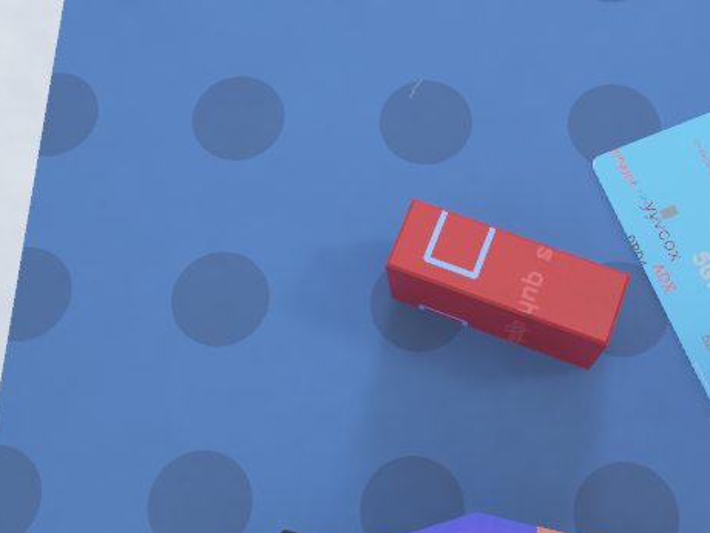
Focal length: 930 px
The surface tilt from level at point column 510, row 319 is 89°.
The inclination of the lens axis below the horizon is 72°.
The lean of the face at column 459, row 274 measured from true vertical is 90°.
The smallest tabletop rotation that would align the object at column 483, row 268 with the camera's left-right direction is 22°.
